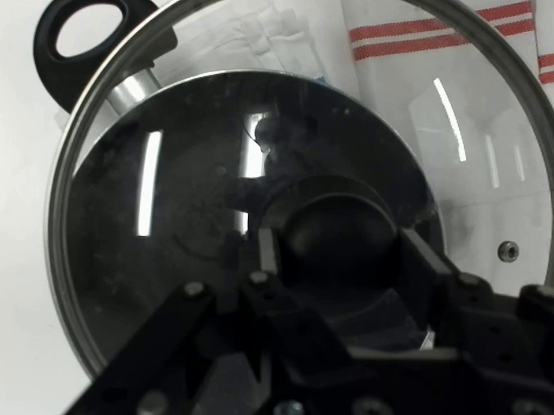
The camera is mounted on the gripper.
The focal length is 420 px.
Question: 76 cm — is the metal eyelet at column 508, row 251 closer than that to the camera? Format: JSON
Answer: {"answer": true}

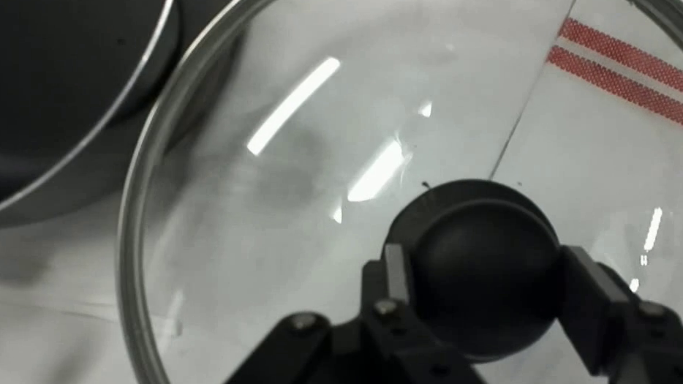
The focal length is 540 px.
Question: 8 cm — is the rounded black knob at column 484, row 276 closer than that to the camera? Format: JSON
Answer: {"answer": false}

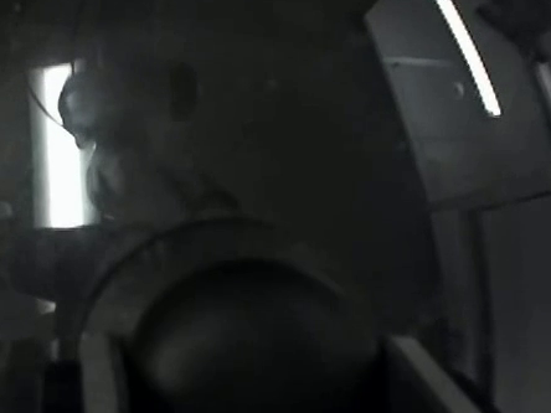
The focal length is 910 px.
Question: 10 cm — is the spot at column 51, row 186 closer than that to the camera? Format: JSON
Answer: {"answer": false}

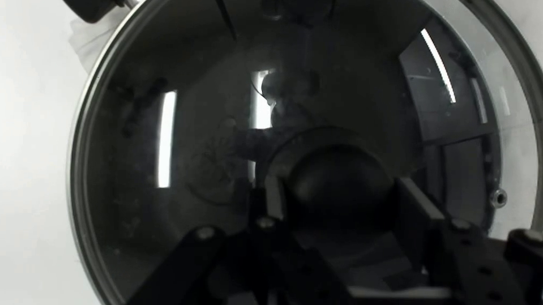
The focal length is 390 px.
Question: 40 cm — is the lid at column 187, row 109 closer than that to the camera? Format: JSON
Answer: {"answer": true}

